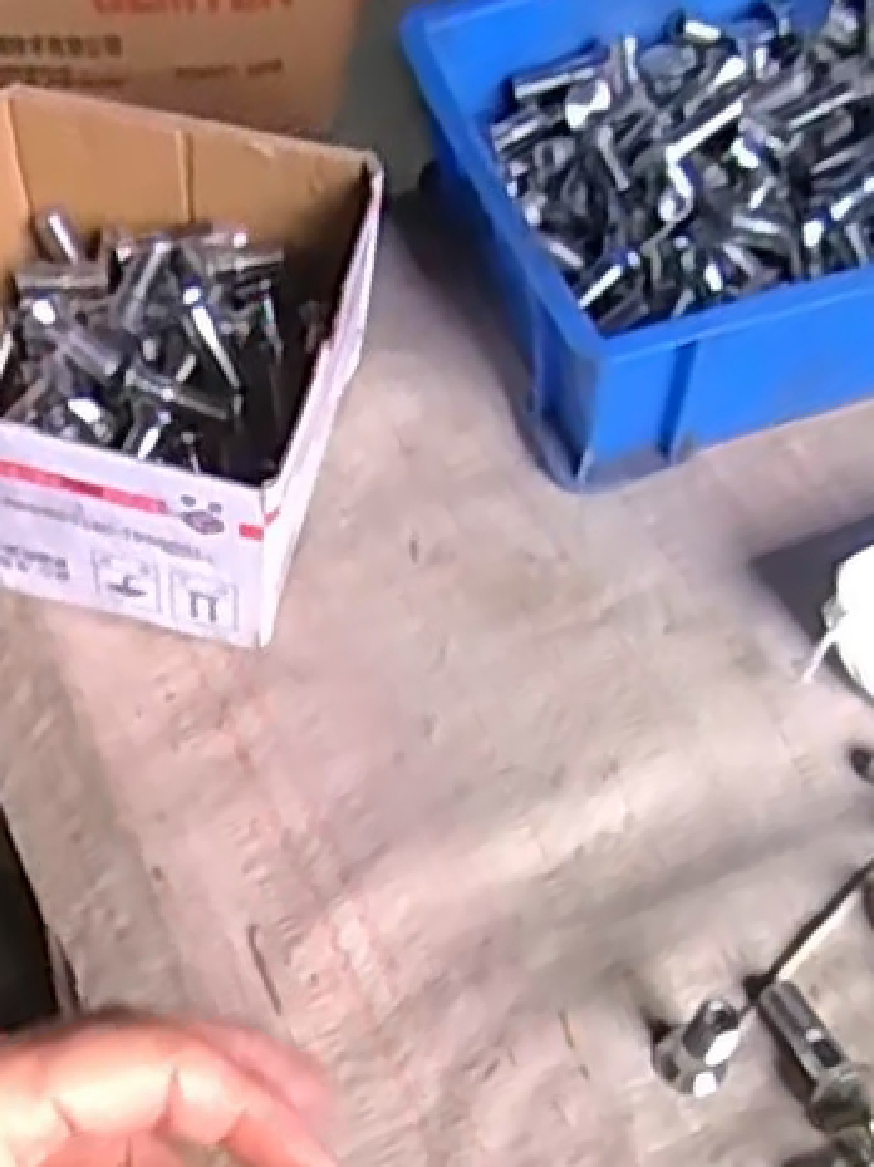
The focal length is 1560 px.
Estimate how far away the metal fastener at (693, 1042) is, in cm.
42.1
